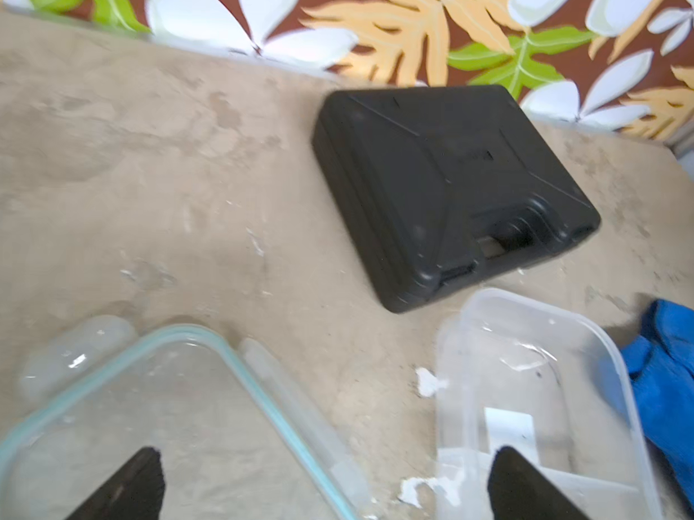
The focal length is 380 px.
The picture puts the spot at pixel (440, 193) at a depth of 31 cm.
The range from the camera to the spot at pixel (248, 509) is 23 cm.
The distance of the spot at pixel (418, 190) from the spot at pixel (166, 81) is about 26 cm.
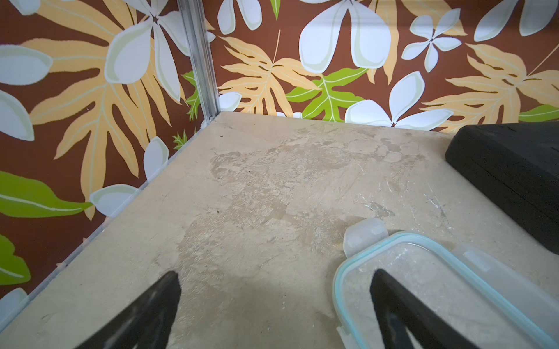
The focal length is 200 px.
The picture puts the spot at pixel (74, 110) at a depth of 25 cm.
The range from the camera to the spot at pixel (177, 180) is 32 cm.
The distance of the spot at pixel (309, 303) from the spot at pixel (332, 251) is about 6 cm.
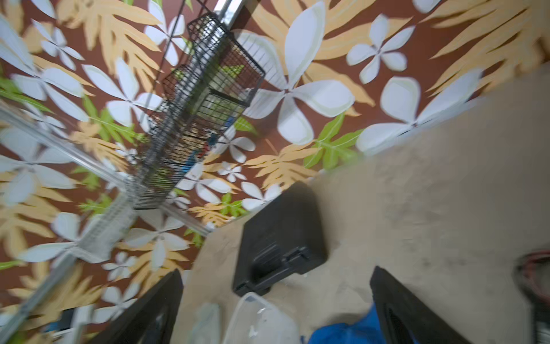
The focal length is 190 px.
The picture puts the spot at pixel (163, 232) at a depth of 92 cm.
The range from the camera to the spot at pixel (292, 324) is 35 cm.
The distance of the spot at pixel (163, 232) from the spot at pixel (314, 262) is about 83 cm.
